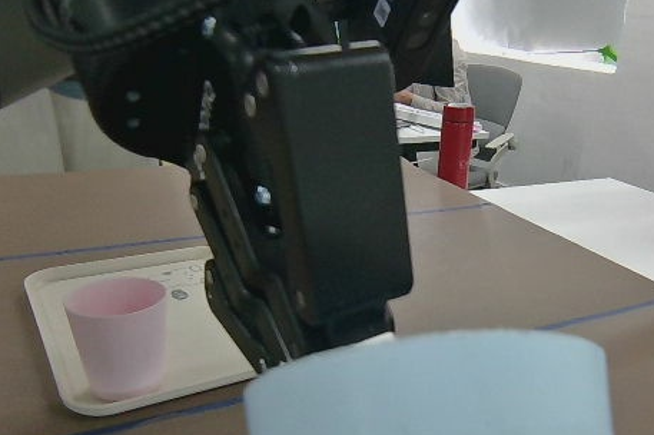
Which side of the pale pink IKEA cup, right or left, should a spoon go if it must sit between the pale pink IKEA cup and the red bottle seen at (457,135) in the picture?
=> Right
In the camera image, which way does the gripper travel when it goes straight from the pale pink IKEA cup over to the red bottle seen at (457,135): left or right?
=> Right
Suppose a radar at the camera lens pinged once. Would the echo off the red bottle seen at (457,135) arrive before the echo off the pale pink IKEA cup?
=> No
